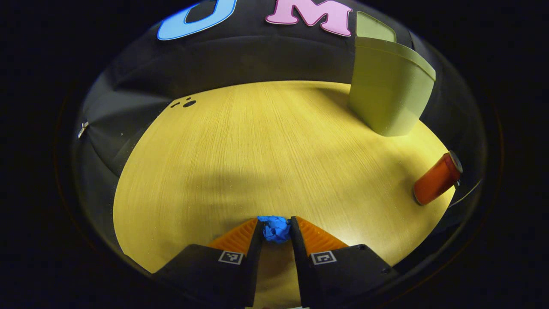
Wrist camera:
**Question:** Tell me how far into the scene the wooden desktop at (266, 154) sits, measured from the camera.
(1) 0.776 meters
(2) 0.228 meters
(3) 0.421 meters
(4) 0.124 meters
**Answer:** 2

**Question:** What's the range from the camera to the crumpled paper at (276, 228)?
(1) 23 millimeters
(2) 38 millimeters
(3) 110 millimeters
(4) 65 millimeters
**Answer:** 3

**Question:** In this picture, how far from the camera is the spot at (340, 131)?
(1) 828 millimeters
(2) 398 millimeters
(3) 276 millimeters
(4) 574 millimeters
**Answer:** 3

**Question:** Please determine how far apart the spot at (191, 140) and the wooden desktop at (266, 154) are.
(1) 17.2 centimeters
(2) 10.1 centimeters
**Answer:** 1

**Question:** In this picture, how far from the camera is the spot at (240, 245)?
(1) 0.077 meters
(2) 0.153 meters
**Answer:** 1

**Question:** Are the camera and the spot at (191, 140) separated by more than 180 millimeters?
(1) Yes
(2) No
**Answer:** 1

